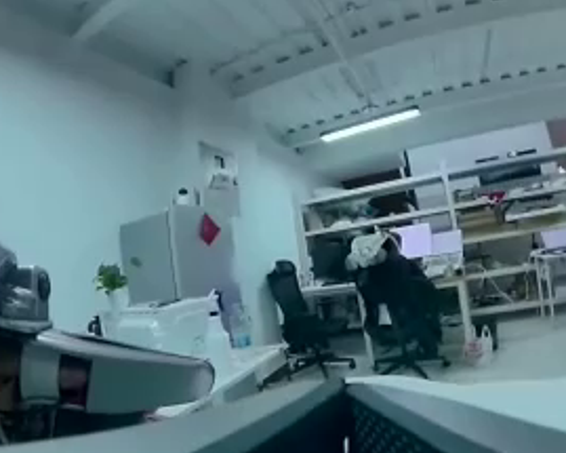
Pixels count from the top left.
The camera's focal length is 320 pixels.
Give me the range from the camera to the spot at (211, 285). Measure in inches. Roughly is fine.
74
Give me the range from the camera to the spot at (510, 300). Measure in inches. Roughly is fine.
114
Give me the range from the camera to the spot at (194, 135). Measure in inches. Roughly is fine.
97
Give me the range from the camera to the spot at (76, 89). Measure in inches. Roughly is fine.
72
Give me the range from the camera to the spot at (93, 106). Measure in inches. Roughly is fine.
76
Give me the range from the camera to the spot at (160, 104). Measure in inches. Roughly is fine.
96
